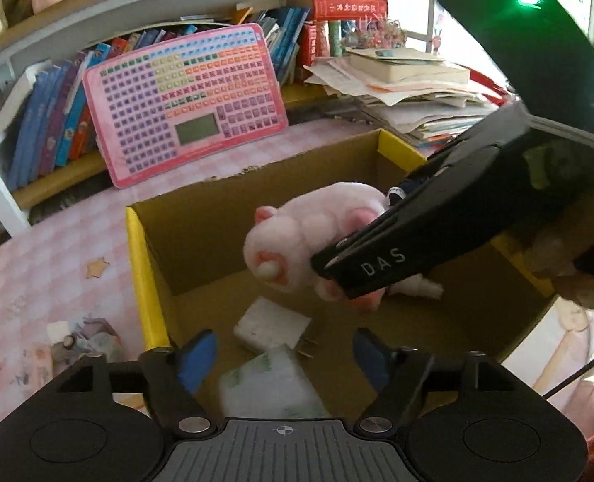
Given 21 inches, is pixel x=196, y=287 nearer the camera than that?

yes

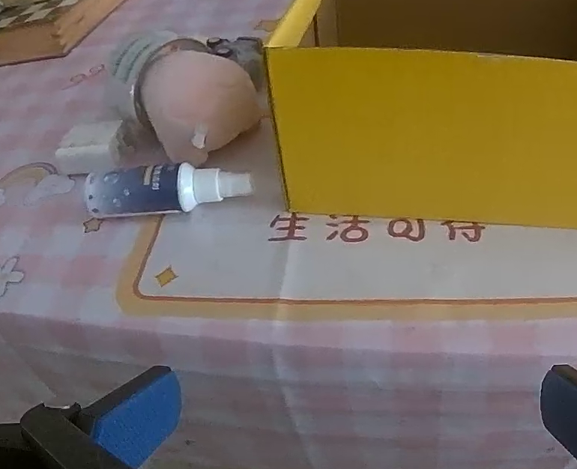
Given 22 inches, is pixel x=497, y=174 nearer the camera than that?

yes

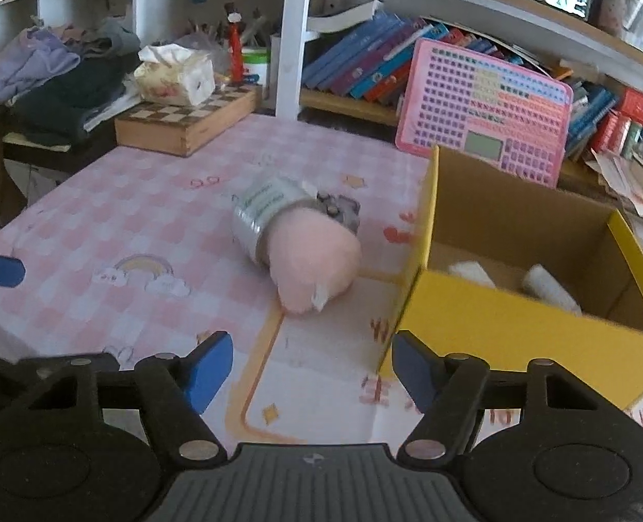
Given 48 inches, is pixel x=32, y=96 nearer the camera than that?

yes

